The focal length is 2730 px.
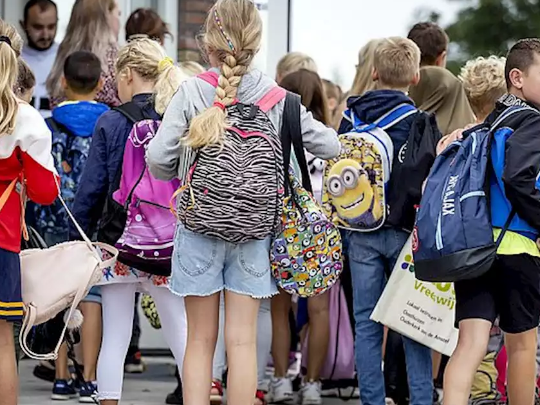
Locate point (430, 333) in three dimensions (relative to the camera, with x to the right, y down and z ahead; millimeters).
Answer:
(772, 633, 13170)

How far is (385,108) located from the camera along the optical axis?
44.4ft

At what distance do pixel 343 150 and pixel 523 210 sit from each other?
258 cm

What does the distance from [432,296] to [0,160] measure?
301 cm

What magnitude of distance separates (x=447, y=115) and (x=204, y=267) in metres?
4.60

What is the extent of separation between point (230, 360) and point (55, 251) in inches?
41.9

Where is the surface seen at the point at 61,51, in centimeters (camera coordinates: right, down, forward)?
(-130, -94, 1699)

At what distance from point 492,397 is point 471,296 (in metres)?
2.10

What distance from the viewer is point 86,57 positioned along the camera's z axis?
604 inches

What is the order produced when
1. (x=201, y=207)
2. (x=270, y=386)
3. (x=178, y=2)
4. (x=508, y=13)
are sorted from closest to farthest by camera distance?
1. (x=201, y=207)
2. (x=270, y=386)
3. (x=178, y=2)
4. (x=508, y=13)

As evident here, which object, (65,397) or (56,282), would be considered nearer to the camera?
(56,282)

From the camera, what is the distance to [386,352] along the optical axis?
15135mm

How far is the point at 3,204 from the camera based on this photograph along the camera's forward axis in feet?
36.0

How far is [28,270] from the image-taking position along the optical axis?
11288 mm

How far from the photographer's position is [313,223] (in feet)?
35.9

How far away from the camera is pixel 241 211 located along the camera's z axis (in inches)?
413

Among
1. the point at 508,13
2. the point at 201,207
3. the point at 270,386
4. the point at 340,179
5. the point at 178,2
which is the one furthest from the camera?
the point at 508,13

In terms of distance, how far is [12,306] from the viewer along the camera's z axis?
35.8 feet

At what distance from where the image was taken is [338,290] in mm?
16710

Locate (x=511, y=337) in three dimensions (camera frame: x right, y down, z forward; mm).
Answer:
(1017, 570, 11521)

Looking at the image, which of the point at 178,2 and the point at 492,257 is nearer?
the point at 492,257

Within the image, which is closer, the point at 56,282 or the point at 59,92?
the point at 56,282

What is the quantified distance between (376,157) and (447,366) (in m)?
2.32
